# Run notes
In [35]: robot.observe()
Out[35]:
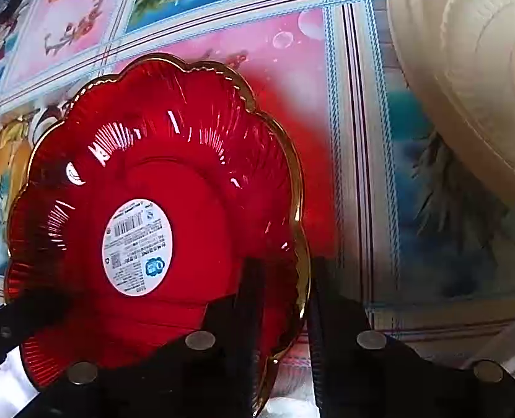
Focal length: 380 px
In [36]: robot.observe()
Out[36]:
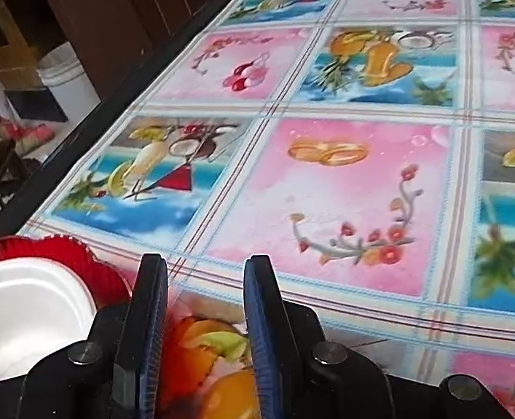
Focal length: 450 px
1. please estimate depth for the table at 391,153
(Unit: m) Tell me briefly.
The camera is 0.267 metres from the table at 391,153.
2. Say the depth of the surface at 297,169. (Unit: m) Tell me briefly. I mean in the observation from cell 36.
Somewhere near 0.281 metres.
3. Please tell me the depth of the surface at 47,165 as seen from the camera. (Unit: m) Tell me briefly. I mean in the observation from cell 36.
0.367 metres.
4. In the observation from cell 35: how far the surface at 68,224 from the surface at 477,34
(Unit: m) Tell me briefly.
roughly 0.202 metres
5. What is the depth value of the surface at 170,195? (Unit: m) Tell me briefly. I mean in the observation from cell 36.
That's 0.295 metres.
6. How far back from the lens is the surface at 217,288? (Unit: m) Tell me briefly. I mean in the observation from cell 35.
About 0.144 metres.
